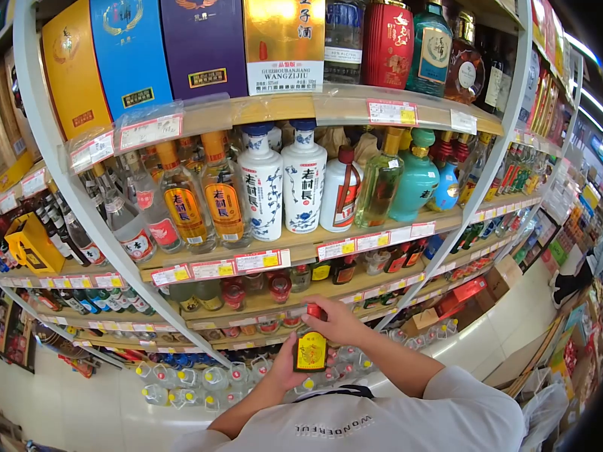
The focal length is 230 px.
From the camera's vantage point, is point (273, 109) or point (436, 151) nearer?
point (273, 109)

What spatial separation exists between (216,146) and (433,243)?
2.728 ft

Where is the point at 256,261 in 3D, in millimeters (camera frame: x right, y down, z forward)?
(-91, 73, 461)

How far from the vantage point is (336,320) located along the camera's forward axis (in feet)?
1.351

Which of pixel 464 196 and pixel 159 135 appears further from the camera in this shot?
pixel 464 196

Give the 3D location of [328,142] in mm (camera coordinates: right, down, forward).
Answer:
(60, -179, 476)

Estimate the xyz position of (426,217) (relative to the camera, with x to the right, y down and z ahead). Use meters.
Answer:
(0.330, -0.022, 0.550)

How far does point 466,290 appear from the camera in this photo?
1.225m

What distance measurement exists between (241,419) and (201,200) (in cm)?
46.4

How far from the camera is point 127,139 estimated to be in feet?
0.698

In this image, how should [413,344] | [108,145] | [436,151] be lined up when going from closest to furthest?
[108,145]
[436,151]
[413,344]

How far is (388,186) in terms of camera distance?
1.449 ft

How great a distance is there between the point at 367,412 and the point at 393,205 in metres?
0.438

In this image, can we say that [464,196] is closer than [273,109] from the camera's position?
No

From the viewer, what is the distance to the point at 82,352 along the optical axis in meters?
0.847

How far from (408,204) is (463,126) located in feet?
0.750

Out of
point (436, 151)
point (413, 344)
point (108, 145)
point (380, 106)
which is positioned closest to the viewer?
point (108, 145)

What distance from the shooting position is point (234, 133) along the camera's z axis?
41.6cm

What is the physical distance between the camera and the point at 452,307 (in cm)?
136.1

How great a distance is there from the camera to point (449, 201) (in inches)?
20.66

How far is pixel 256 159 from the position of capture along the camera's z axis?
355 mm

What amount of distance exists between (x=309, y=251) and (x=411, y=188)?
0.273 meters

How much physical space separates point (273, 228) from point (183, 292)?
1.219 ft
